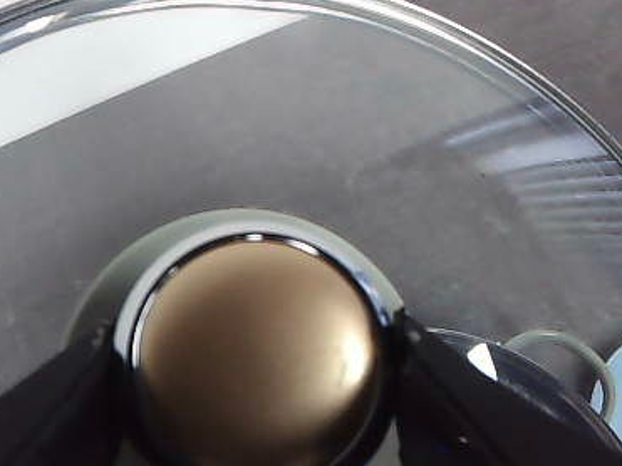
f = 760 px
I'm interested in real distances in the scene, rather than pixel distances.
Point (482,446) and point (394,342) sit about three centimetres from each other.
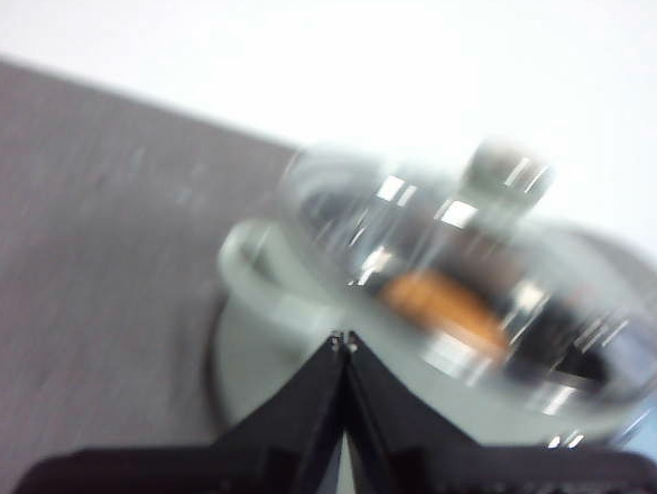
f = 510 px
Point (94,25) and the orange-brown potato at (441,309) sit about sixty-one centimetres from each other.
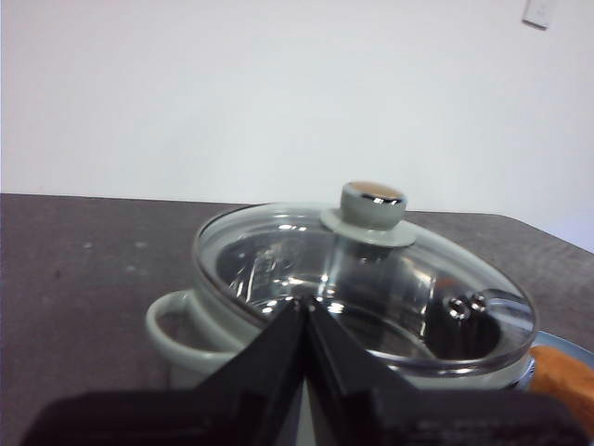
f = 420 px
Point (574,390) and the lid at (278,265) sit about twenty-eight centimetres from each other.
